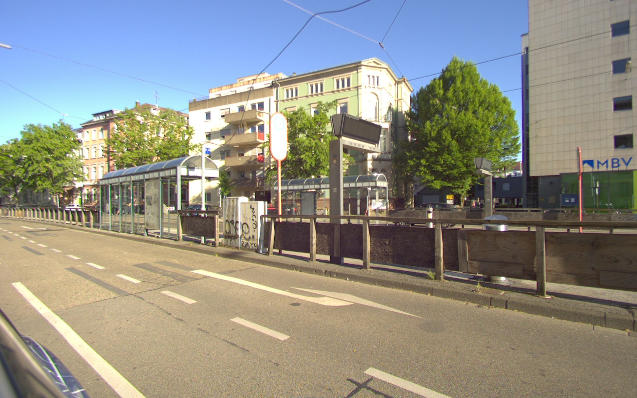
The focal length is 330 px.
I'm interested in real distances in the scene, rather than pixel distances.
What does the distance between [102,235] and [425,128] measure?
26029 mm

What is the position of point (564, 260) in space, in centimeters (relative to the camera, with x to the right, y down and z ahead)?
(337, 82, 444)

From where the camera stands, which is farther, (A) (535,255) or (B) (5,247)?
(B) (5,247)

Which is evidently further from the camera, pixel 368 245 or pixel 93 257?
pixel 93 257

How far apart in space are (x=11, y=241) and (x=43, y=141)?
5057cm

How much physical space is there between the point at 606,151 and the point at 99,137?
70772 mm

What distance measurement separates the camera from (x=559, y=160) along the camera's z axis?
32.2 metres

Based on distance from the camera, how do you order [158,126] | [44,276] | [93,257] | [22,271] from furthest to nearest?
[158,126] → [93,257] → [22,271] → [44,276]

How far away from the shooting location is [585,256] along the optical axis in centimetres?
430

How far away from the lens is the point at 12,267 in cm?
785

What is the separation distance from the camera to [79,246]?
451 inches

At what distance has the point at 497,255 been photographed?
4.98 meters

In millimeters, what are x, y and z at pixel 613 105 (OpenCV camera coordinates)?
(26917, -8010, 29672)

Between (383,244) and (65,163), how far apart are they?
63726 mm

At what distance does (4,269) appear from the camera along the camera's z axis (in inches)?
301

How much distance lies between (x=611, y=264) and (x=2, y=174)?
80357 mm

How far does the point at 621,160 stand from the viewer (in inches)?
1033

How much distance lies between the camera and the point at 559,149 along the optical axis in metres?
32.2

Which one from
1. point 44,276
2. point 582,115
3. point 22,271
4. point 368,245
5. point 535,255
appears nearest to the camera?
point 535,255

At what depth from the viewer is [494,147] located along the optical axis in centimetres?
2822

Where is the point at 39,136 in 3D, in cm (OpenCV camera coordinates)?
(-4372, -957, 5290)

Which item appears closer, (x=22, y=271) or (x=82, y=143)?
(x=22, y=271)

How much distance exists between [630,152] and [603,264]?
114ft
